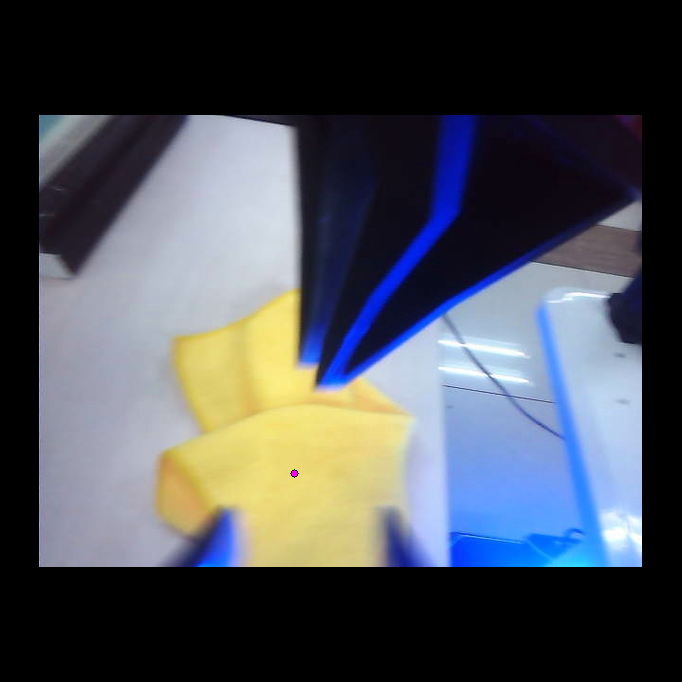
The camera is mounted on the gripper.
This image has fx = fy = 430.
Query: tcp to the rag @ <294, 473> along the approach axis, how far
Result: 125 mm.
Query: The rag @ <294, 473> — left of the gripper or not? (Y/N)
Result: Y.
